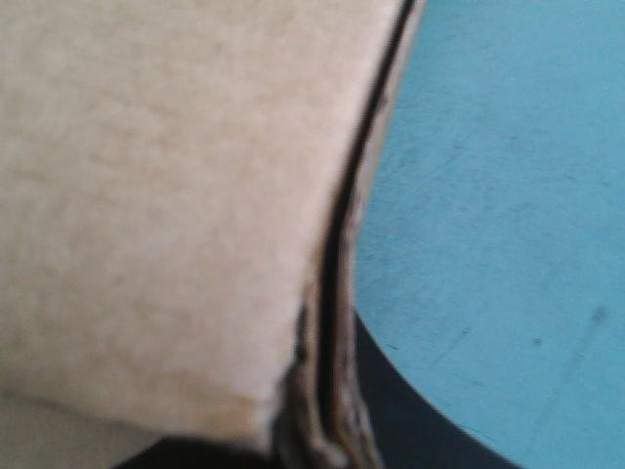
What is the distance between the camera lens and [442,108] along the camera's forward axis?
0.292 meters

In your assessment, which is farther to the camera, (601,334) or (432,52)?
(432,52)

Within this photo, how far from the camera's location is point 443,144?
11.22 inches

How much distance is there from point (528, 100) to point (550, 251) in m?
0.095

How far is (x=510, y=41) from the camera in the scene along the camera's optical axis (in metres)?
0.309

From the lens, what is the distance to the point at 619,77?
0.304 metres

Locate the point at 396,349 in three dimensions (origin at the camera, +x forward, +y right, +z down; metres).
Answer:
(0.247, 0.044, 0.070)

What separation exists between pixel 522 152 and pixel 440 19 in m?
0.102

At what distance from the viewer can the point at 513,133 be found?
0.289 m

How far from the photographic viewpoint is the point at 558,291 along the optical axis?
0.852 ft

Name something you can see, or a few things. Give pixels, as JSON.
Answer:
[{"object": "doubled board", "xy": [167, 195]}]

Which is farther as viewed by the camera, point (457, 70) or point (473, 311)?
point (457, 70)

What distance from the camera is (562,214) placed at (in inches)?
10.78

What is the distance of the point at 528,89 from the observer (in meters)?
0.298

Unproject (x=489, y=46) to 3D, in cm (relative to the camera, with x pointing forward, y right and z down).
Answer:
(30.7, 11.3, -10.5)

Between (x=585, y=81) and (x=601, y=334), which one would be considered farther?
(x=585, y=81)

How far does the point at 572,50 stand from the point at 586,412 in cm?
21.5
